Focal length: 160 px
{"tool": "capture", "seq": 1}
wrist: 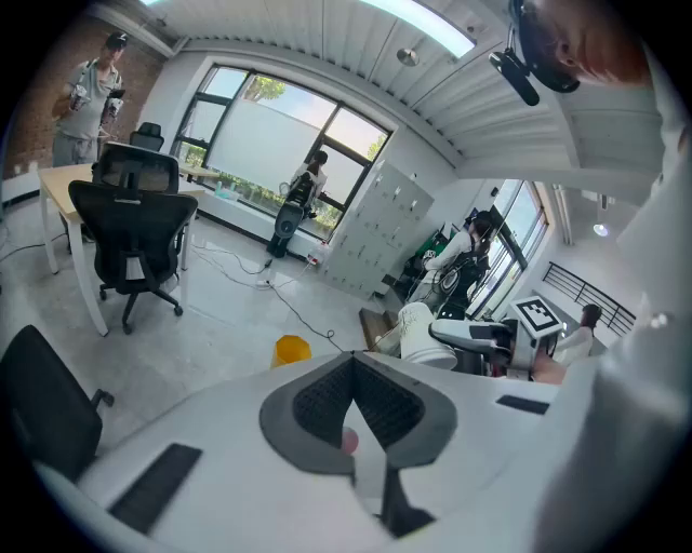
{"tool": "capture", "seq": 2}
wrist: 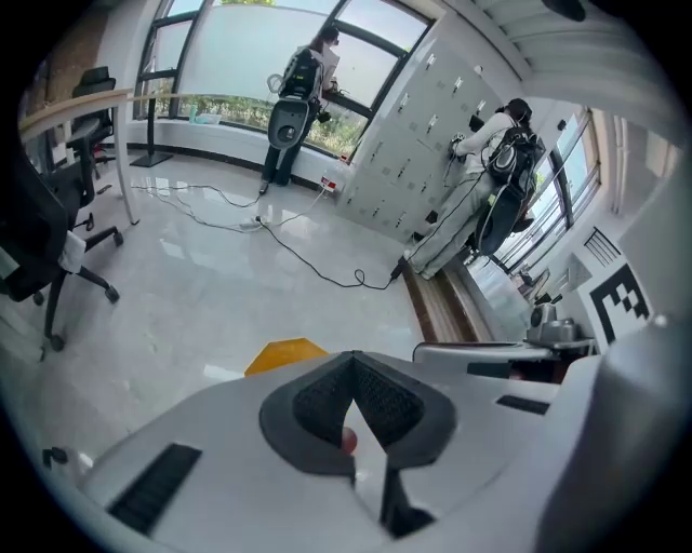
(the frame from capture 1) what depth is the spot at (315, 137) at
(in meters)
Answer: approximately 2.19 m
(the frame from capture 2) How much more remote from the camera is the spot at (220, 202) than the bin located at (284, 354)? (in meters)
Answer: approximately 0.61 m
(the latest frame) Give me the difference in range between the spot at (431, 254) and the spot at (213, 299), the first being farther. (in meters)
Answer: approximately 0.65 m
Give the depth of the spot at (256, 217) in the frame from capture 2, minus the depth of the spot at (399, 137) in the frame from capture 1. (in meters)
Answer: -1.11 m
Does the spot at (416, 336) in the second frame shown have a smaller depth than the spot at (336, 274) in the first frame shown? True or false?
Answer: true
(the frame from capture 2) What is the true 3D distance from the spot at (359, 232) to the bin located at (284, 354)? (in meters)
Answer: approximately 1.41 m
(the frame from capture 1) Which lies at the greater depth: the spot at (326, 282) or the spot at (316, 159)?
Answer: the spot at (326, 282)
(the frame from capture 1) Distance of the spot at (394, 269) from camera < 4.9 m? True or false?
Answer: true
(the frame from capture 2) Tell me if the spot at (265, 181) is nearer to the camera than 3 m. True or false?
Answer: true
